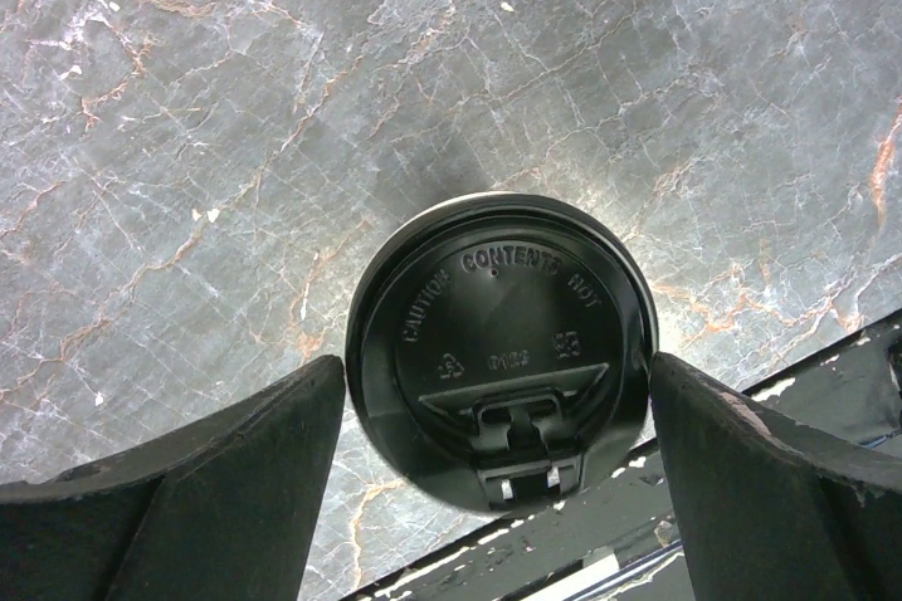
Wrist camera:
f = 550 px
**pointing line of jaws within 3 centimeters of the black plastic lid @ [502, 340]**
yep

